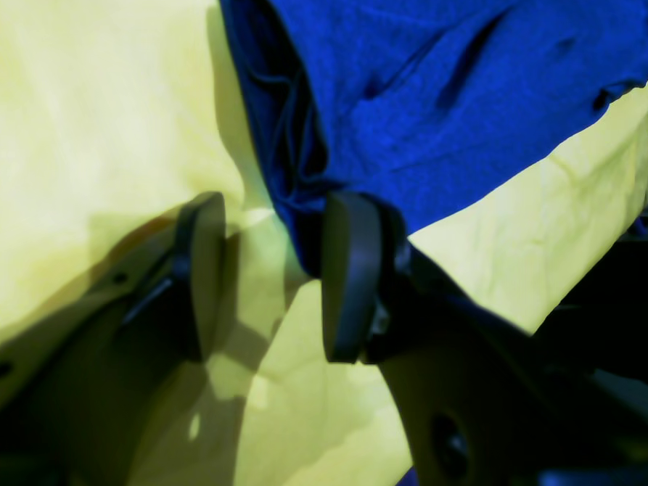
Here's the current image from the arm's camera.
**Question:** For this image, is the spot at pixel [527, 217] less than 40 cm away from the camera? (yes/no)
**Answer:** yes

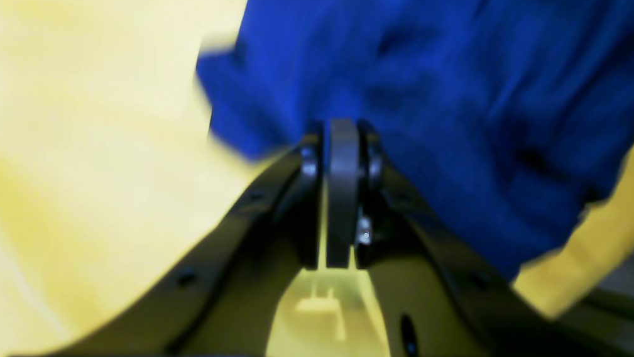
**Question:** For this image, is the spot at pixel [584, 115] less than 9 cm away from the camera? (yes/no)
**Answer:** no

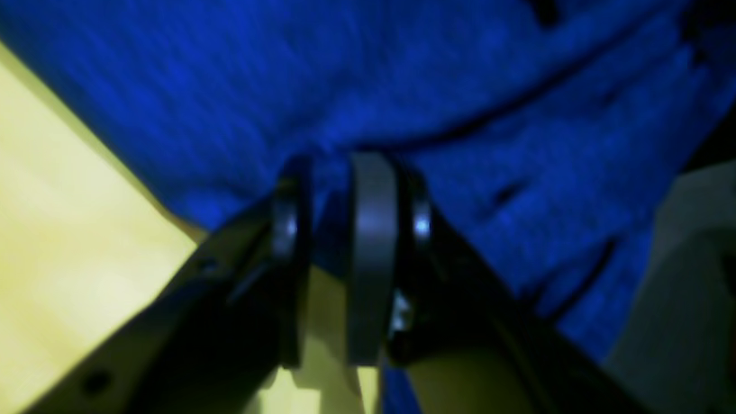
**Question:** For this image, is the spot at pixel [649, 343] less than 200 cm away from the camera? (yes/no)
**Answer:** yes

